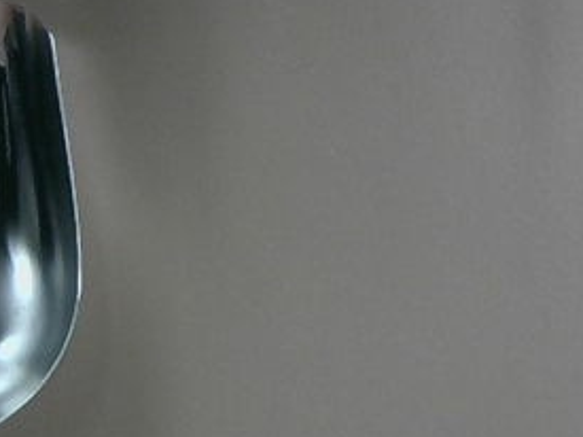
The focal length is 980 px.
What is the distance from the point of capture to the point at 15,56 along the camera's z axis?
34.7 centimetres

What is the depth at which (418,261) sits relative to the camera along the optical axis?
0.362 metres

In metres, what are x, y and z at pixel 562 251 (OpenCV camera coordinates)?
(0.102, 0.012, 0.361)

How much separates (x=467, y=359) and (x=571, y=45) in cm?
12.3

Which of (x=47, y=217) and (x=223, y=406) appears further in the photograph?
(x=223, y=406)

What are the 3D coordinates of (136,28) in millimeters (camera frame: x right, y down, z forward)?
(-55, -68, 355)

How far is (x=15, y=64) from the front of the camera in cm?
34.7

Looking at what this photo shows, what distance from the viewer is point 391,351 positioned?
36.6cm

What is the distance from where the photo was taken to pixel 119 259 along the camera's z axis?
1.193ft

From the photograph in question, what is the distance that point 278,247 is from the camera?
0.362 meters

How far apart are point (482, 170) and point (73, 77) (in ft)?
0.499

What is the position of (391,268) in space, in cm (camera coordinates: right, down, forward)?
(3.7, 1.8, 36.3)

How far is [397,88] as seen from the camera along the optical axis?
0.356 meters

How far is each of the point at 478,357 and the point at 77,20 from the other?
0.191 m

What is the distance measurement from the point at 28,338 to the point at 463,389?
6.17 inches

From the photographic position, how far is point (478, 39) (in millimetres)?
354

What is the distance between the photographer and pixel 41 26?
1.153 ft

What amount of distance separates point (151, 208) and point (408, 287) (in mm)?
98

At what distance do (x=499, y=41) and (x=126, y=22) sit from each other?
135 mm
